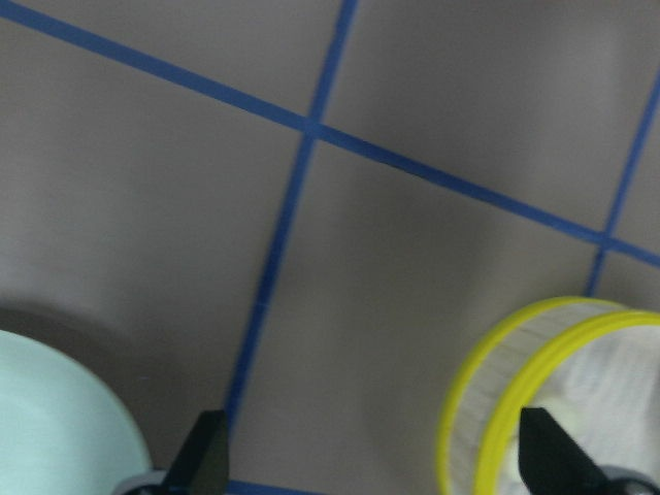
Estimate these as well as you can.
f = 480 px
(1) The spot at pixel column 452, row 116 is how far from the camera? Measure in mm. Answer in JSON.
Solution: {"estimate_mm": 321}
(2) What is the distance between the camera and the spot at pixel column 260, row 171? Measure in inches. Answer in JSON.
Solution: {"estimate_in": 11.8}
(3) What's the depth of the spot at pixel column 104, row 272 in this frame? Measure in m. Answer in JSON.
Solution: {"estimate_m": 0.286}
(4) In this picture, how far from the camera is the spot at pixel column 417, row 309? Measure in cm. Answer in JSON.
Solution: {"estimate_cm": 32.8}
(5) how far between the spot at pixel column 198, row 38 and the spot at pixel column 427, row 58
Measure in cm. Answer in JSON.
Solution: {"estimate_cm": 14.5}
